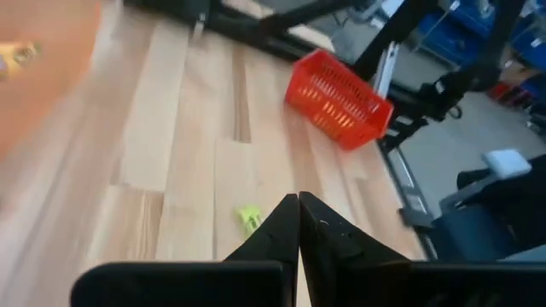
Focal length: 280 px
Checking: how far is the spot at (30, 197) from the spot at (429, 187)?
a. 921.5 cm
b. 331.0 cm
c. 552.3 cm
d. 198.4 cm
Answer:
d
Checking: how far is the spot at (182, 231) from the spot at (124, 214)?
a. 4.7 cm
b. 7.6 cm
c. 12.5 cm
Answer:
a
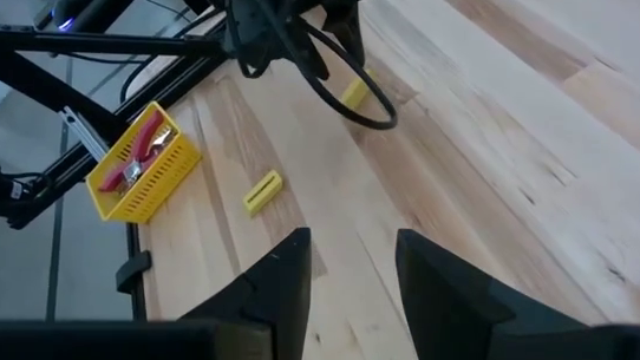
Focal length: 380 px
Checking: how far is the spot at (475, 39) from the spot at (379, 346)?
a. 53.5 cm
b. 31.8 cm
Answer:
b
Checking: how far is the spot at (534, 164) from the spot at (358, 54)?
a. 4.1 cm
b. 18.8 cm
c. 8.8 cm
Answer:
b
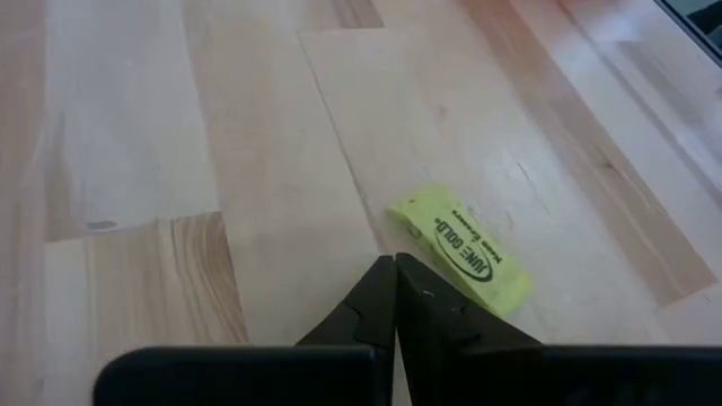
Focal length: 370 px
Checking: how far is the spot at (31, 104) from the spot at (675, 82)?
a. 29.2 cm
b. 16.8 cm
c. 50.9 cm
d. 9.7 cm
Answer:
a
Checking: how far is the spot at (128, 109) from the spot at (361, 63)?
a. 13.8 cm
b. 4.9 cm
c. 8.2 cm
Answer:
c
